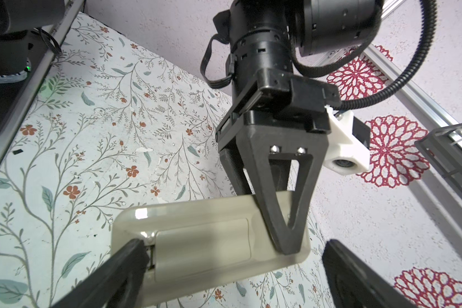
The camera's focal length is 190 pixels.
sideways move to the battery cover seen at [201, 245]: 0.018 meters left
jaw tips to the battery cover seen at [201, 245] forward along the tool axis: 0.010 meters
